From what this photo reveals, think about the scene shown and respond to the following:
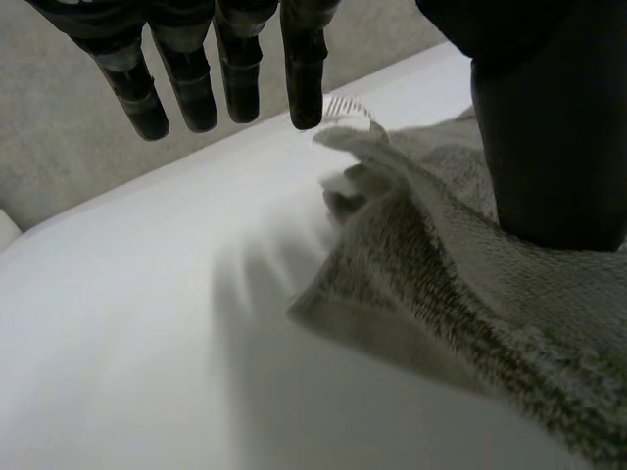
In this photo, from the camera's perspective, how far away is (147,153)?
2.156 ft

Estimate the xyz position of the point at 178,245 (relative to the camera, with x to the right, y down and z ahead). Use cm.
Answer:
(-11.4, 0.6, 32.3)

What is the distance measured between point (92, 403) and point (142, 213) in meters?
0.28

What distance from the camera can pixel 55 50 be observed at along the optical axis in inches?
22.49

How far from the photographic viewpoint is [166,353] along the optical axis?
210 millimetres

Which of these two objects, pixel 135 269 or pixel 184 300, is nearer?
pixel 184 300

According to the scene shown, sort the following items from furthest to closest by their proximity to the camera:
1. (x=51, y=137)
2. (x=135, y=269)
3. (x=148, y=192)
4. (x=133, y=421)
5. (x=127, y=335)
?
1. (x=51, y=137)
2. (x=148, y=192)
3. (x=135, y=269)
4. (x=127, y=335)
5. (x=133, y=421)

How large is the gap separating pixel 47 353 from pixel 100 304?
1.87 inches

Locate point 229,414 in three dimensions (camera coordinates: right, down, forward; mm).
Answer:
(-35, 73, 159)

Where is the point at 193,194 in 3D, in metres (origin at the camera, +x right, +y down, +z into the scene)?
(-0.135, -0.049, 0.430)

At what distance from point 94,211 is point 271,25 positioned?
1.319ft

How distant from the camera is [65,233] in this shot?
1.694 feet

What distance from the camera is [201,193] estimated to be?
0.42m

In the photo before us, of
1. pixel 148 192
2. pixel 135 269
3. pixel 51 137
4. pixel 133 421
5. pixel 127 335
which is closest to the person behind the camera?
pixel 133 421

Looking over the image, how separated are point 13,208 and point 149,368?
0.62 m

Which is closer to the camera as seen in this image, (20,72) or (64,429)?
(64,429)

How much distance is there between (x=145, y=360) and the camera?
212mm

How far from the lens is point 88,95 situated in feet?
1.98

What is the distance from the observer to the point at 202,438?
0.15 m

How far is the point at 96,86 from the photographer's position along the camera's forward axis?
0.60 m

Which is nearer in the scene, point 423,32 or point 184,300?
point 184,300

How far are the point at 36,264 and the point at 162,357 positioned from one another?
33.6 centimetres

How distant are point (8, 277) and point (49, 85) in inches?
12.63
